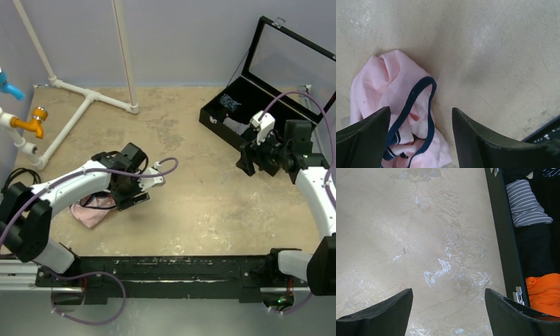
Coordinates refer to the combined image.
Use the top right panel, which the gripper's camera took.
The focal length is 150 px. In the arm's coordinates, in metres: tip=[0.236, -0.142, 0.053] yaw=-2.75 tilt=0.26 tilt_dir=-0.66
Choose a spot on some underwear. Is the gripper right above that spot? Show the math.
Underwear: pixel (389, 82)
Spot straight below the gripper: (424, 96)
Error right in the picture ~ -0.037 m
Error up in the picture ~ 0.016 m
Picture right, in the arm's axes = (cos(yaw), sin(yaw)) = (cos(-2.75), sin(-2.75)) = (-0.924, -0.382)
Picture up, in the arm's axes = (-sin(yaw), cos(yaw)) = (0.382, -0.924)
Move = error right * picture right + error up * picture up = -0.037 * (-0.924, -0.382) + 0.016 * (0.382, -0.924) = (0.040, -0.001) m
Goal = tip + move = (0.236, -0.142) + (0.040, -0.001) = (0.276, -0.143) m
Length of the move = sqrt(0.040**2 + (-0.001)**2) = 0.040 m
Lined up (within 0.02 m)? 0.040 >= 0.02, so no
